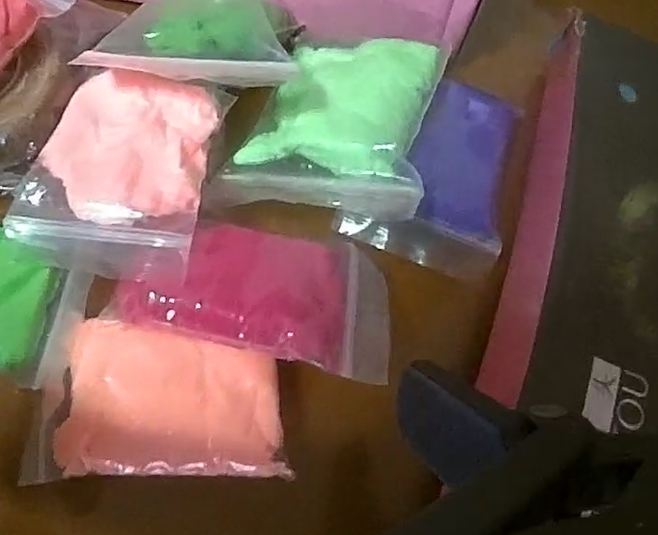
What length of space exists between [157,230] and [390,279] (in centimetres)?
8.8

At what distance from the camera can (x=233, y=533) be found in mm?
198

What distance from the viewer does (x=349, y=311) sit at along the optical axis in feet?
0.706

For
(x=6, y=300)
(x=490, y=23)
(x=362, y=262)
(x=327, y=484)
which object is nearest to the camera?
(x=6, y=300)

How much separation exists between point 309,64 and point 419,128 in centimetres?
4.5

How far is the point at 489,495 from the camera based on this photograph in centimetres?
7.3

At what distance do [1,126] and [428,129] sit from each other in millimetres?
148

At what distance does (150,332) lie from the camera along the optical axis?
18.7cm

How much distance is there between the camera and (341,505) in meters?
0.206

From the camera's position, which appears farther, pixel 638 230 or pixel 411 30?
pixel 411 30

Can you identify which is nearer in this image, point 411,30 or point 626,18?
point 411,30

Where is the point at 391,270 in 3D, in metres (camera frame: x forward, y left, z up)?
(0.242, -0.022, -0.001)

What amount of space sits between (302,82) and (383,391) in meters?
0.108

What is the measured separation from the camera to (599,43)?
0.855ft

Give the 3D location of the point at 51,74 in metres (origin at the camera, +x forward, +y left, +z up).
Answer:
(0.211, 0.092, 0.065)

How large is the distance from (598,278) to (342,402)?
0.092 m

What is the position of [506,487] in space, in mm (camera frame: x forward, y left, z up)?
(75, -21, -25)

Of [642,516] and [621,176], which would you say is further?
[621,176]

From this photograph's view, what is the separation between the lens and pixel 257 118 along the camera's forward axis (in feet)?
0.750

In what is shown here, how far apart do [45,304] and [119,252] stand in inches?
1.06

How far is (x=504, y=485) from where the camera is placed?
75mm

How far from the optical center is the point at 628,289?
213 mm

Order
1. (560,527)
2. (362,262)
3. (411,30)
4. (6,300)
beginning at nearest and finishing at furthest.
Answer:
(560,527)
(6,300)
(362,262)
(411,30)
